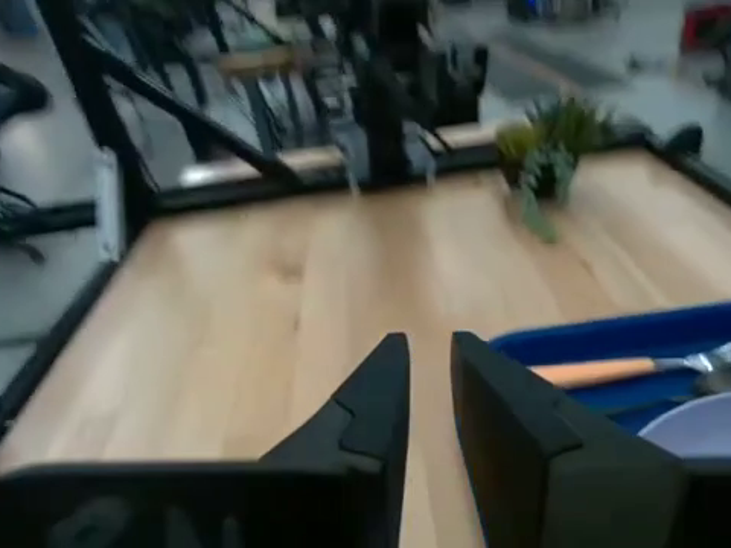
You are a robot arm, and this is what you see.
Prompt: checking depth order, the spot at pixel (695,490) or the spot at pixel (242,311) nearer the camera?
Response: spot at pixel (695,490)

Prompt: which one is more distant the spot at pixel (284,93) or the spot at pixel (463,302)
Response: spot at pixel (284,93)

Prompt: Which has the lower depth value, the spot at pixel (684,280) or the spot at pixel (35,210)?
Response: spot at pixel (684,280)

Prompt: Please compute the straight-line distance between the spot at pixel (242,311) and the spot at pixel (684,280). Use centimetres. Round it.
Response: 44

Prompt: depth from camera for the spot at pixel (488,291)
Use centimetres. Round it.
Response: 48

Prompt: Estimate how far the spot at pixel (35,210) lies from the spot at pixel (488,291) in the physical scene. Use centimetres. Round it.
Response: 75

